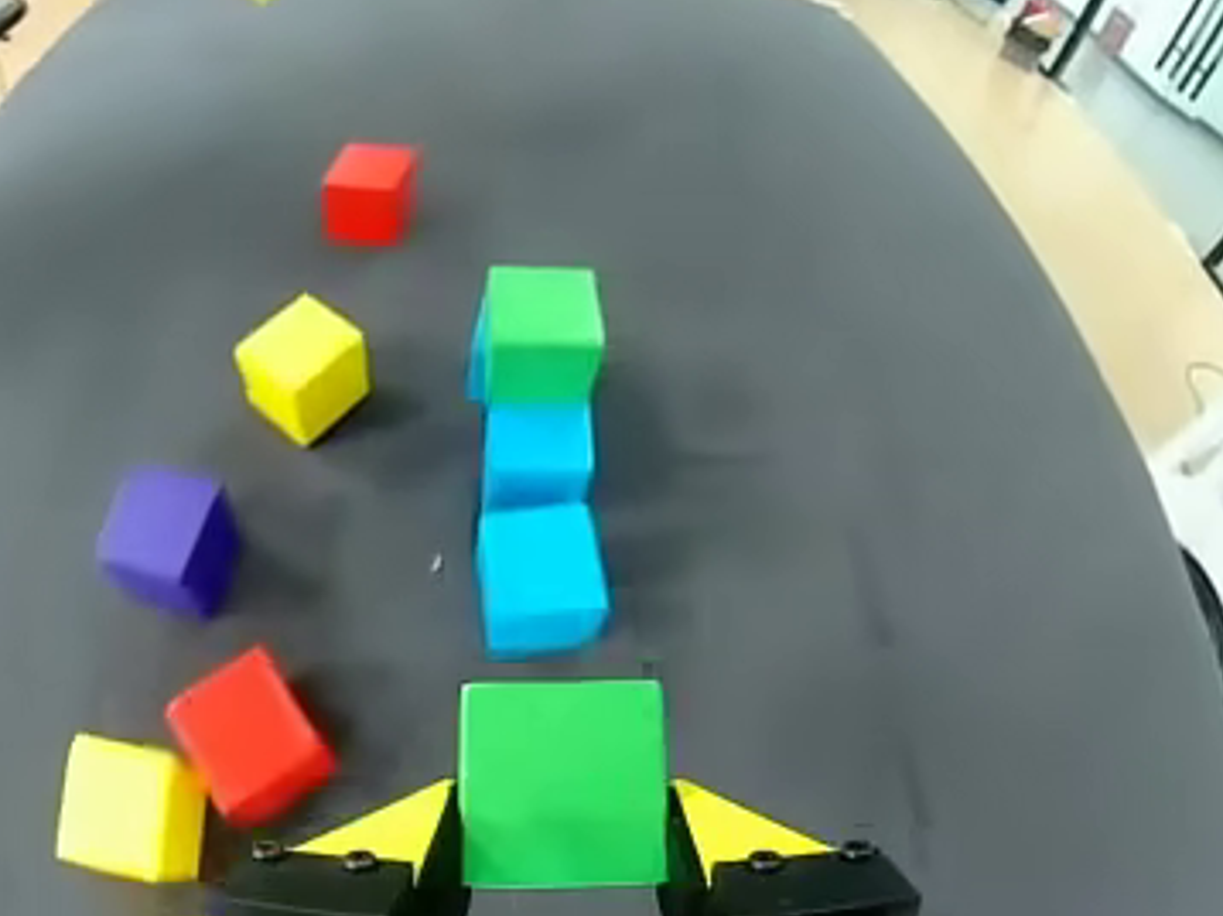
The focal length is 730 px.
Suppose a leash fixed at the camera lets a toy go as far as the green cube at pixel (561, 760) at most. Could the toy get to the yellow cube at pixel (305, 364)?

no

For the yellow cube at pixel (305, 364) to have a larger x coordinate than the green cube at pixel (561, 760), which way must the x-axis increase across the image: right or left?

left

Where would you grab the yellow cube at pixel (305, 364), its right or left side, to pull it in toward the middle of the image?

right

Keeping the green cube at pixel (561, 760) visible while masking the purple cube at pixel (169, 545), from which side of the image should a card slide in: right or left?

left

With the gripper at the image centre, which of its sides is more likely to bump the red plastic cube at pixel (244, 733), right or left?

left

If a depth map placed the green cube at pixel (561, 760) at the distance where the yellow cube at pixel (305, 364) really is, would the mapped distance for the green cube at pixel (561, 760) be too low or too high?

too high

